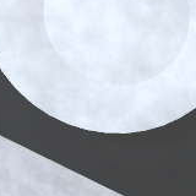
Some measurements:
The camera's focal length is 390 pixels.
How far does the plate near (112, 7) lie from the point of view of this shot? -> About 39.7 centimetres.
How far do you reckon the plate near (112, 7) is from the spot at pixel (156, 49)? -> About 6.2 centimetres.
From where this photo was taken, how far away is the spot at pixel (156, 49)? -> About 41.5 centimetres.
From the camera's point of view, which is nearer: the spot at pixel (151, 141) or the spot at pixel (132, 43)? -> The spot at pixel (132, 43).
